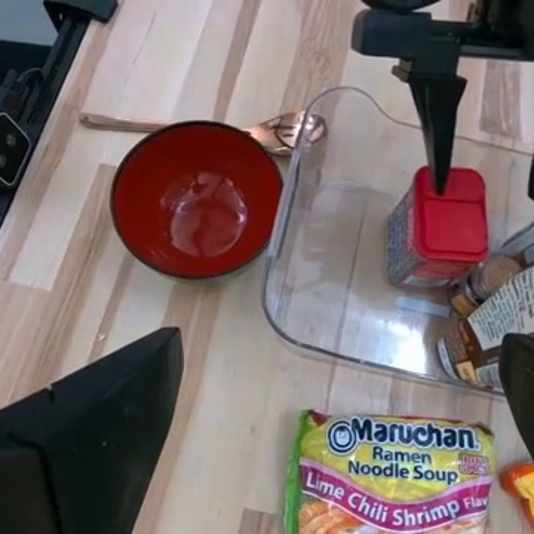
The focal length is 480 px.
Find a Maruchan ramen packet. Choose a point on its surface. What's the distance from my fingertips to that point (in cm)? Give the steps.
Where the fingertips would meet: at (346, 350), depth ≈ 10.9 cm
Maruchan ramen packet: at (390, 473), depth ≈ 30.8 cm
Forward = object depth - fingertip depth = 30.8 - 10.9 = 19.9 cm
Right of the fingertips ≈ 4.8 cm
Down from the fingertips ≈ 11.3 cm
Total distance = √(forward² + right² + down²) = √(19.9² + 4.8² + 11.3²) = 23.4 cm
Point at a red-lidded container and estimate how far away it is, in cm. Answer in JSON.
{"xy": [436, 224], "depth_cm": 31.0}
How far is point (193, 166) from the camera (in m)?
0.35
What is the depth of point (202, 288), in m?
0.37
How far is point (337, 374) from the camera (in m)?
0.36
